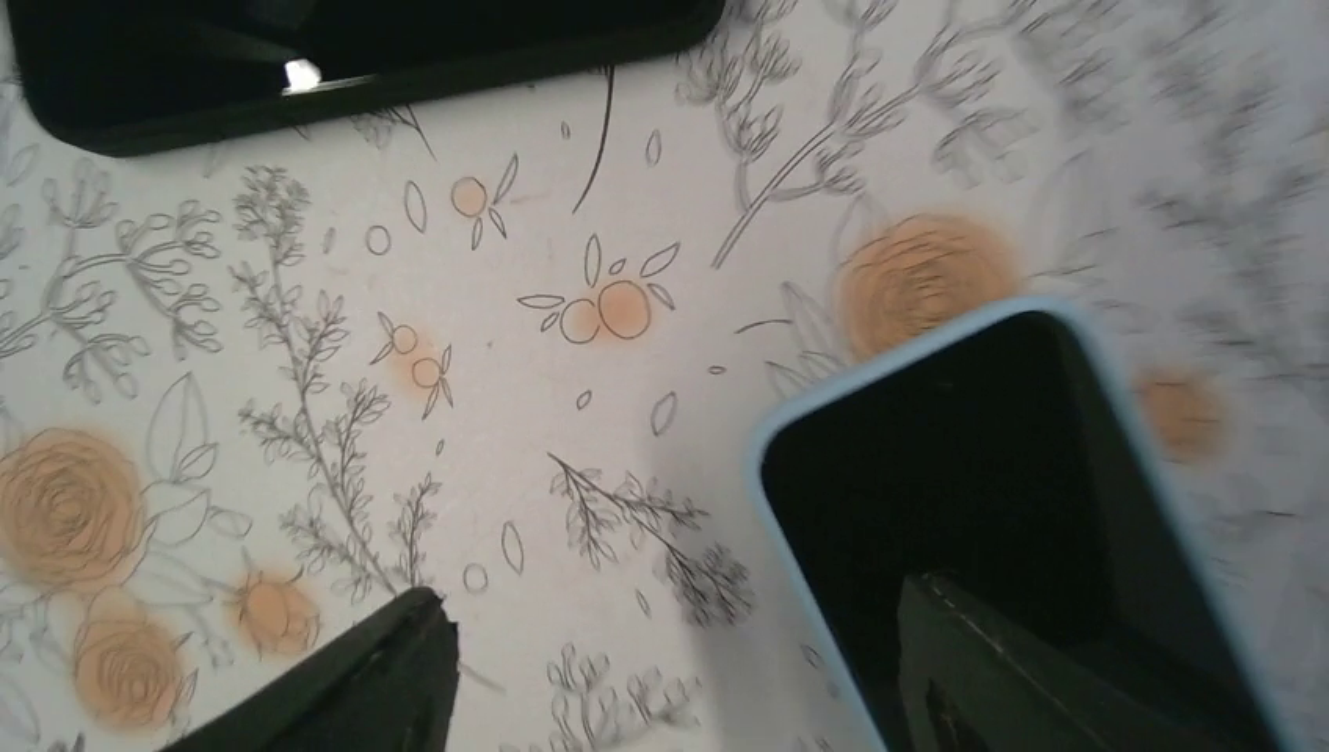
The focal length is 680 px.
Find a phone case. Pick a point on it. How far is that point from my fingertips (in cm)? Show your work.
Where the fingertips would meet: at (681, 621), depth: about 9.5 cm
Phone case: at (1003, 470), depth: about 13.3 cm
Ahead = object depth - fingertip depth = 13.3 - 9.5 = 3.8 cm
Right of the fingertips: about 6.5 cm
Down from the fingertips: about -1.6 cm
Distance = sqrt(ahead^2 + right^2 + down^2) = sqrt(3.8^2 + 6.5^2 + (-1.6)^2) = 7.7 cm
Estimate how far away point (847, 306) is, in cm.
14.4
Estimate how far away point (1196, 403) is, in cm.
14.1
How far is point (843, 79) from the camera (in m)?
0.142
